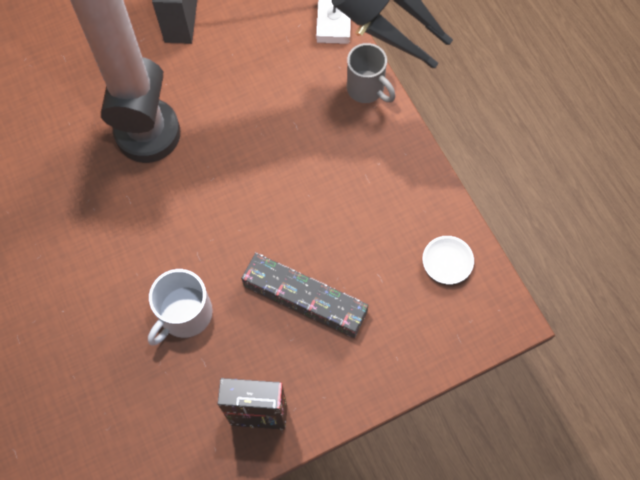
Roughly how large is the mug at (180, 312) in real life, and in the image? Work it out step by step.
Actual span: about 10.3 cm
Edge pixels: (180, 270), (180, 336)
Span in the image = 336 - 270 = 66 px
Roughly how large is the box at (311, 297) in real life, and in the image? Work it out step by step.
Actual span: about 20.1 cm
Edge pixels: (247, 267), (362, 322)
Span in the image = sqrt((362 - 247)^2 + (322 - 267)^2) = 127 px
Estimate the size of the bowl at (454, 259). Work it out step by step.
Actual span: about 7.9 cm
Edge pixels: (423, 259), (472, 259)
Span in the image = 472 - 423 = 49 px
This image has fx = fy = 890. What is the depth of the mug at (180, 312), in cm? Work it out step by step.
Depth = focal length * actual span / span in the image = 890 * 10.3 / 66 = 138.9 cm
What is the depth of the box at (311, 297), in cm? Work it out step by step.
Depth = focal length * actual span / span in the image = 890 * 20.1 / 127 = 140.9 cm
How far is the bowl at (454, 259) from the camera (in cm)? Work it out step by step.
Depth = focal length * actual span / span in the image = 890 * 7.9 / 49 = 143.5 cm
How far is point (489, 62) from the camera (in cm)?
240.6
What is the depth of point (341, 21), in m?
1.593
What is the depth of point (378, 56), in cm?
152.2
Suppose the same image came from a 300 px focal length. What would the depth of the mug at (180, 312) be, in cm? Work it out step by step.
Depth = focal length * actual span / span in the image = 300 * 10.3 / 66 = 46.8 cm
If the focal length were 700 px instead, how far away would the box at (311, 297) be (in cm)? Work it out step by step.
Depth = focal length * actual span / span in the image = 700 * 20.1 / 127 = 110.8 cm
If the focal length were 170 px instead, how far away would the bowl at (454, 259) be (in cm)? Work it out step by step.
Depth = focal length * actual span / span in the image = 170 * 7.9 / 49 = 27.4 cm
